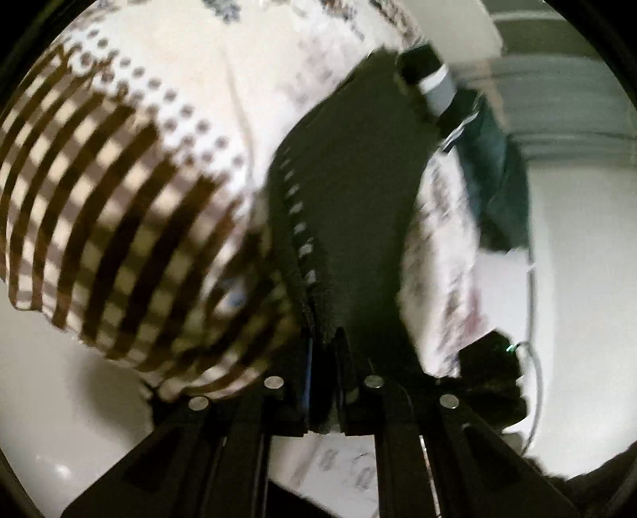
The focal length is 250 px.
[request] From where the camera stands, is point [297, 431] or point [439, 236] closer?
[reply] point [297, 431]
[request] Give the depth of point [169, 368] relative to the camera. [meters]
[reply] 0.143
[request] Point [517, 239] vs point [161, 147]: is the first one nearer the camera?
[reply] no
